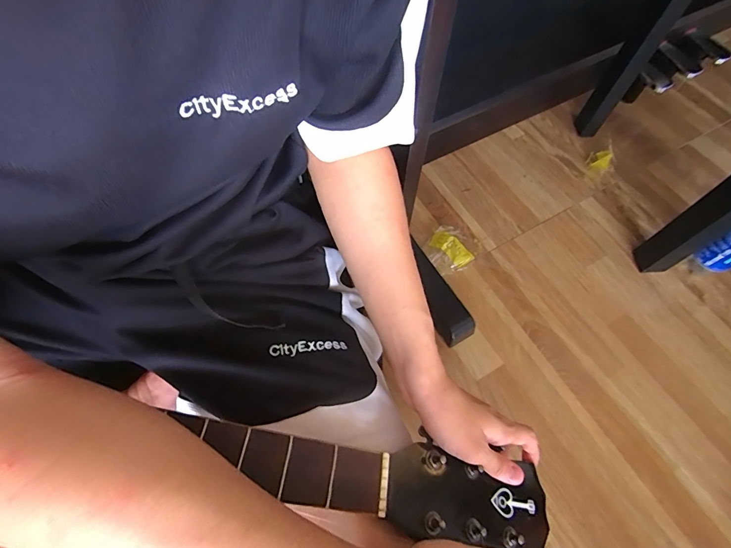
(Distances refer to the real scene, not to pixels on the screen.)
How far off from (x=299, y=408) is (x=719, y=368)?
1.782ft

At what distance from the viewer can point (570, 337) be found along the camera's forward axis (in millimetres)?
514

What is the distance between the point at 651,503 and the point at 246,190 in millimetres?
544

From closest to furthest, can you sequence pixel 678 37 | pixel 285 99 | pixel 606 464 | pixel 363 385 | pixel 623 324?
pixel 285 99 → pixel 363 385 → pixel 606 464 → pixel 623 324 → pixel 678 37

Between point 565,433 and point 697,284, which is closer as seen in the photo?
point 565,433

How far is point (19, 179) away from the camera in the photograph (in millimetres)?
186

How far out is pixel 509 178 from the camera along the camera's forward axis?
63.9 centimetres

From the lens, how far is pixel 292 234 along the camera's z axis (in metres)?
0.38

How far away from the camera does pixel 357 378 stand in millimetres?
345

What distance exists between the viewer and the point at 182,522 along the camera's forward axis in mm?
196

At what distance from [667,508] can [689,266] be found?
1.091ft

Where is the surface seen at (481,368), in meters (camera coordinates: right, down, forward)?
(0.152, 0.124, 0.491)

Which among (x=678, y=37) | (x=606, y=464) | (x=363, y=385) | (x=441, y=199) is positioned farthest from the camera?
(x=678, y=37)

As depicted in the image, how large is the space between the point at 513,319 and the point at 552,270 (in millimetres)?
104

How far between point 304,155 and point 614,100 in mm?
603

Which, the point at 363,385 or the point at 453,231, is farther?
the point at 453,231

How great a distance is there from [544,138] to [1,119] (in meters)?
0.73

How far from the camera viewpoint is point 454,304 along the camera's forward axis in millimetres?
493

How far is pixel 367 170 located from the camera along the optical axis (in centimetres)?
33.2

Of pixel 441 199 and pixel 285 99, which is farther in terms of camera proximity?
pixel 441 199

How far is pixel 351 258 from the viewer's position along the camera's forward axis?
0.35 metres

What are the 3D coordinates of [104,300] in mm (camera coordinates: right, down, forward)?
(-238, 25, 342)

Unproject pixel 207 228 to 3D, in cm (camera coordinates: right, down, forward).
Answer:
(-13.3, -3.8, 31.6)
